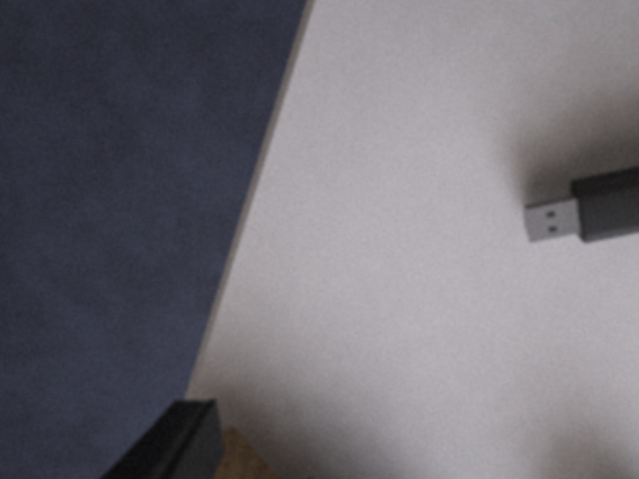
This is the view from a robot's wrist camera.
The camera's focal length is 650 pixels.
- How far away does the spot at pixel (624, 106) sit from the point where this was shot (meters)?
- 0.144m
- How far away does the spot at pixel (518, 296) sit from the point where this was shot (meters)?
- 0.160m
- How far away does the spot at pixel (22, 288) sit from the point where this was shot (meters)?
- 1.094m
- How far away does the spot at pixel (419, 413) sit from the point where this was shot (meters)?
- 0.175m
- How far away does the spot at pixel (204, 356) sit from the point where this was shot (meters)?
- 0.180m
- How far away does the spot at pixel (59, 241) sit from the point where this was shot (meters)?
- 1.059m
